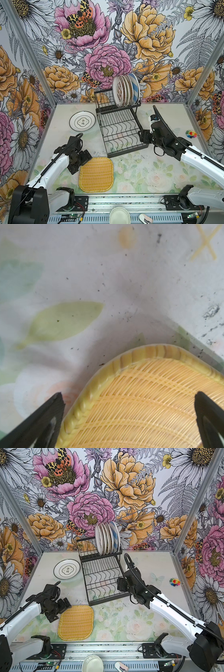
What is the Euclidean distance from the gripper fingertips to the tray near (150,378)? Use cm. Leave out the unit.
3.8

